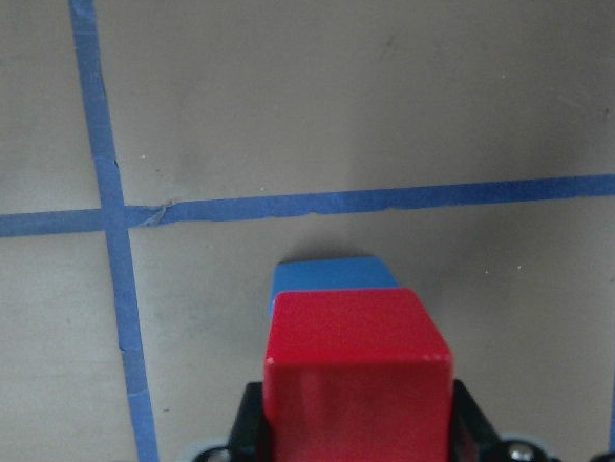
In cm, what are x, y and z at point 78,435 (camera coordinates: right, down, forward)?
(-11.1, 9.9, 23.8)

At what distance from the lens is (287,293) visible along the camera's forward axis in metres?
0.17

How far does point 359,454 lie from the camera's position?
13.5cm

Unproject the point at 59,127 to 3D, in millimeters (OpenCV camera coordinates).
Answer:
(-105, -44, 208)

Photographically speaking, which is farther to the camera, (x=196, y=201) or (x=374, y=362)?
(x=196, y=201)

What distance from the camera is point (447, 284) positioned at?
0.743 ft

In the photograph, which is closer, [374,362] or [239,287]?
[374,362]

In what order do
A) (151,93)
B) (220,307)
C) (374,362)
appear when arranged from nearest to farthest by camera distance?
(374,362) → (151,93) → (220,307)

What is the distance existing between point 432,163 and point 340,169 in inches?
1.63

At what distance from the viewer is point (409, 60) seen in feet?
0.67

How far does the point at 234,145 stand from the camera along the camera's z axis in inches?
8.31

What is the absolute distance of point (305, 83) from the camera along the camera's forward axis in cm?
20.6

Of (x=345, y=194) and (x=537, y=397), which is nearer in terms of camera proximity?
(x=345, y=194)

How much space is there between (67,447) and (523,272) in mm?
235

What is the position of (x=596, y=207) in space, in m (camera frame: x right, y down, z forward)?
(0.134, -0.011, 0.221)

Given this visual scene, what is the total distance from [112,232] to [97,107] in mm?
54

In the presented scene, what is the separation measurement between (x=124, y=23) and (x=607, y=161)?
219mm

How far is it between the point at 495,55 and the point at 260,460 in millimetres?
182

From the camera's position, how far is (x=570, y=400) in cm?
24.1

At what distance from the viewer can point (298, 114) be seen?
0.21 meters

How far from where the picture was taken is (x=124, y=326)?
22.7cm

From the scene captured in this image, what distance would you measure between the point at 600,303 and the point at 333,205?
0.14 meters

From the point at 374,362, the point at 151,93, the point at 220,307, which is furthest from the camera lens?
the point at 220,307
